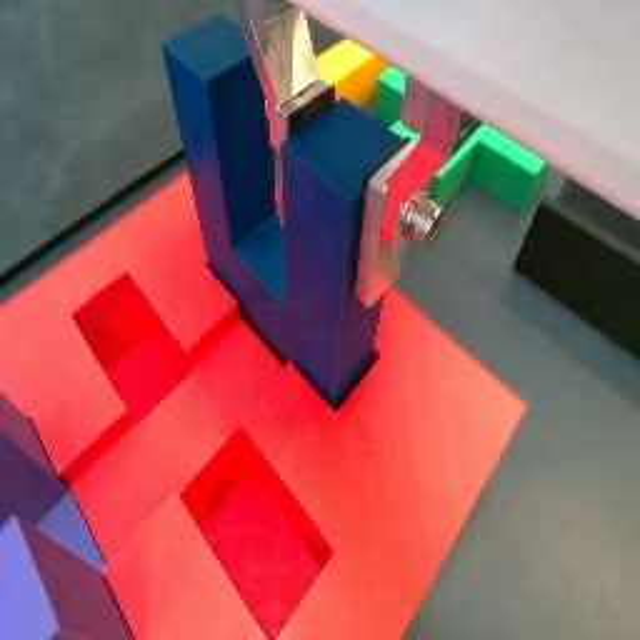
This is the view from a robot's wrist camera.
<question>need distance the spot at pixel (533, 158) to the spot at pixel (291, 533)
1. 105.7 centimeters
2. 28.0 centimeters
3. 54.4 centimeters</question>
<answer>2</answer>
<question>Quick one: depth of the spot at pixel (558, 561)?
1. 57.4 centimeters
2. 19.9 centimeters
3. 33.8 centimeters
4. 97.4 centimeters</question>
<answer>2</answer>
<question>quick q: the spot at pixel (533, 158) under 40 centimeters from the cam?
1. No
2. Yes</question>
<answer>2</answer>
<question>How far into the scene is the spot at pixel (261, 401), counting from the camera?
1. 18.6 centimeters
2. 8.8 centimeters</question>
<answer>1</answer>
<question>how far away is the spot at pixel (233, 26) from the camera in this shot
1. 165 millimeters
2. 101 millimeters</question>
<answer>1</answer>
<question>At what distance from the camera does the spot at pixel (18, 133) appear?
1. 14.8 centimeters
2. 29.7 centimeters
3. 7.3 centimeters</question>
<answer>2</answer>
